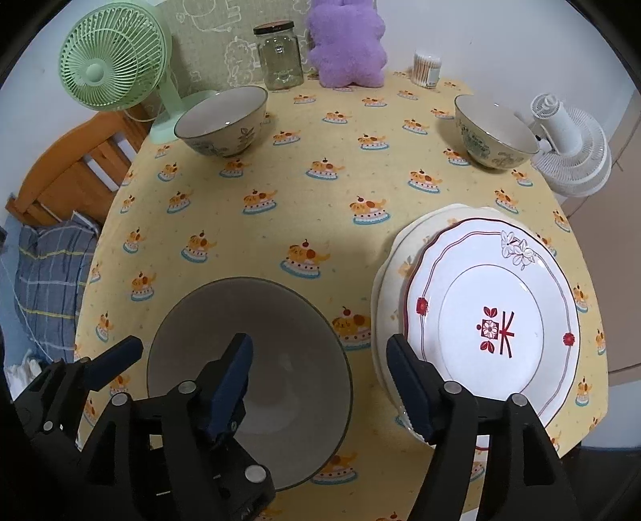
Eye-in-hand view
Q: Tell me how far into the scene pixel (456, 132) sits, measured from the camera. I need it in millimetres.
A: Approx. 287 mm
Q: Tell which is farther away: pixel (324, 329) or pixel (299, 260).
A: Pixel (299, 260)
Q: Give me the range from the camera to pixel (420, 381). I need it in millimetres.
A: Approx. 77 mm
